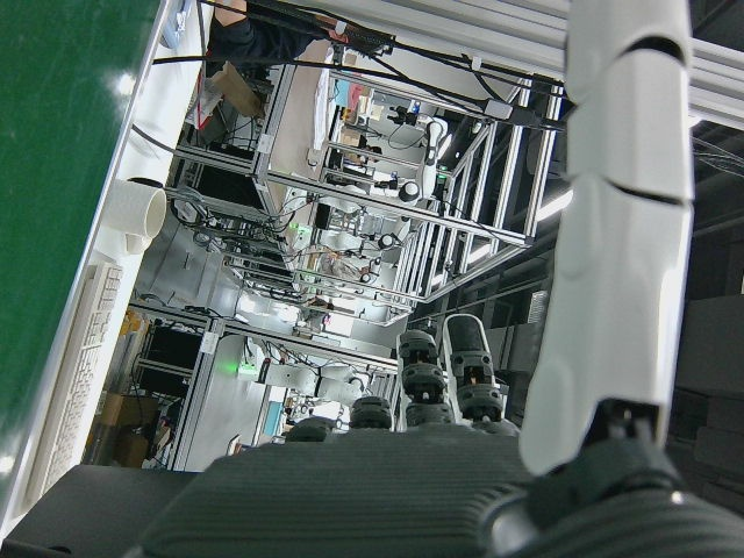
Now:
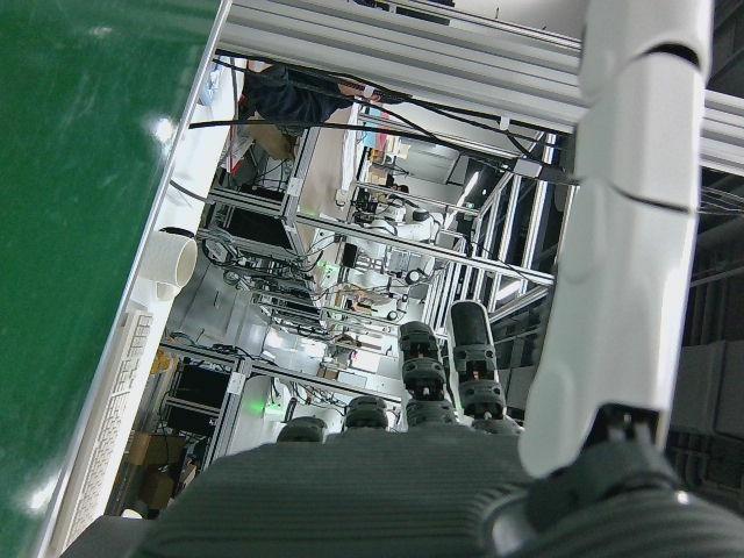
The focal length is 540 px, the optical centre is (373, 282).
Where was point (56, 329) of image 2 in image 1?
[26, 242]
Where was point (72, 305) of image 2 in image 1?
[42, 219]
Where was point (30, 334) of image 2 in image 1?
[1, 242]
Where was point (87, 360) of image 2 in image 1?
[59, 281]
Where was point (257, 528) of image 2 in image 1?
on the gripper
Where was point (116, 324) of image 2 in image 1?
[87, 248]
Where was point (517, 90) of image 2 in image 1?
[490, 28]
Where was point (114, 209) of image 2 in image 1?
[82, 125]
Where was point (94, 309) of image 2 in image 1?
[65, 228]
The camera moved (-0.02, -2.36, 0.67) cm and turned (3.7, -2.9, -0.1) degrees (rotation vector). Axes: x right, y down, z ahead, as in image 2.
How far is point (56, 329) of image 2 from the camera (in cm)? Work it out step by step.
Same point in image 1: (26, 242)
Lens distortion: small
Without the rotation = (26, 242) rotated by (-3.7, 2.9, 0.1) degrees = (64, 277)
Parallax in y = 277 - 329 = -52 px
Pixels from centre = 277 - 282 = -5 px
Depth = (focal length * move down - pixels from centre * move ahead) / parallax = (540 * (-2.36) - (-5) * 0.67) / (-52) = (-1274.4 - (-3.35)) / (-52) = -1271.05 / (-52) = 24.4 cm
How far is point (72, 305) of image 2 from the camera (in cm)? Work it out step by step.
Same point in image 1: (42, 219)
Lens distortion: small
Without the rotation = (42, 219) rotated by (-3.7, 2.9, 0.1) degrees = (80, 255)
Parallax in y = 255 - 305 = -50 px
Pixels from centre = 255 - 282 = -27 px
Depth = (focal length * move down - pixels from centre * move ahead) / parallax = (540 * (-2.36) - (-27) * 0.67) / (-50) = (-1274.4 - (-18.09)) / (-50) = -1256.31 / (-50) = 25.1 cm
